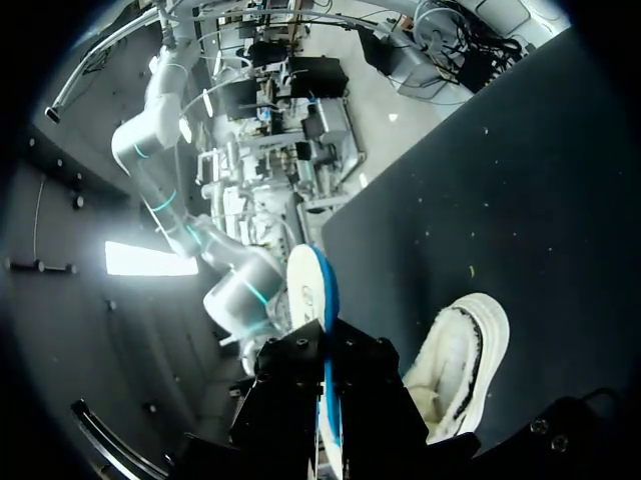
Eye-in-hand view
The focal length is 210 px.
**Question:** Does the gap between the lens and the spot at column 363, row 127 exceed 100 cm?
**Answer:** yes

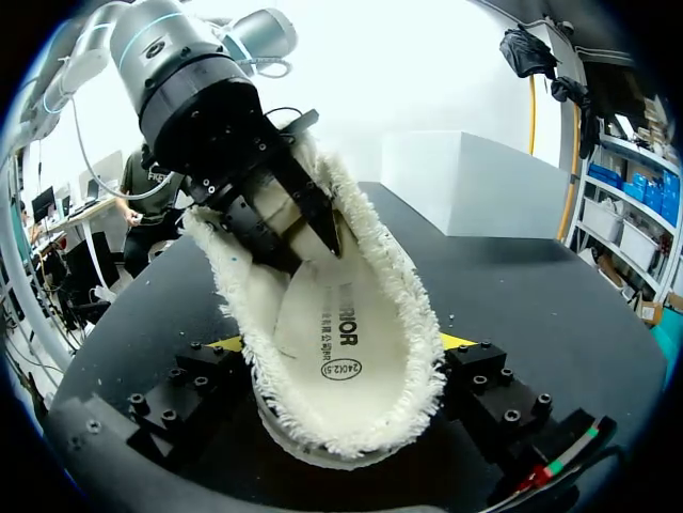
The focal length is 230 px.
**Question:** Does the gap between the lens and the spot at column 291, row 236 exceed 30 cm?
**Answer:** no

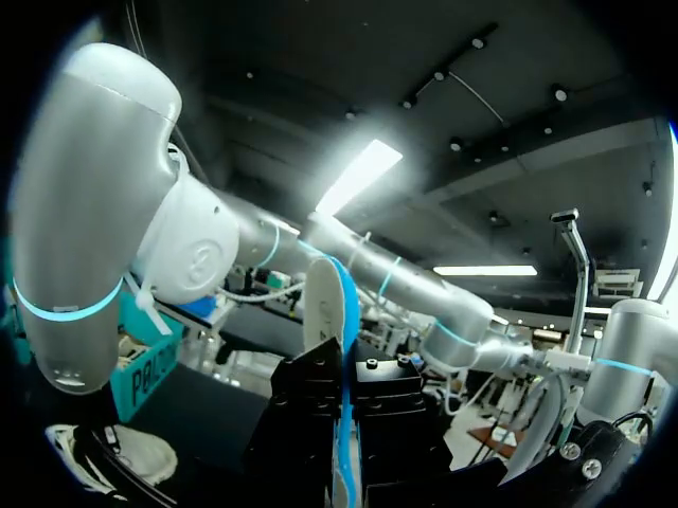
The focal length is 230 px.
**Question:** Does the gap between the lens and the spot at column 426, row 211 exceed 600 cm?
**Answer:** no

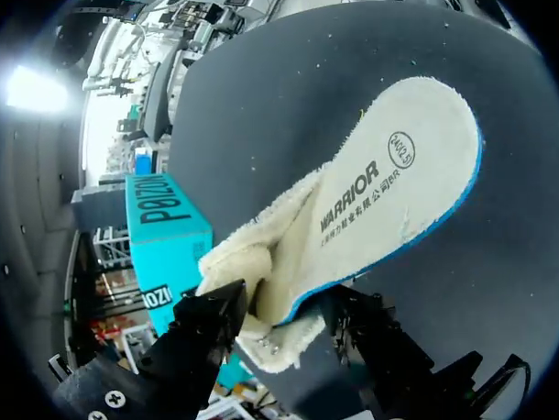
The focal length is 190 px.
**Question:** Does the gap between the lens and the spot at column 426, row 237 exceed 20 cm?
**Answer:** no

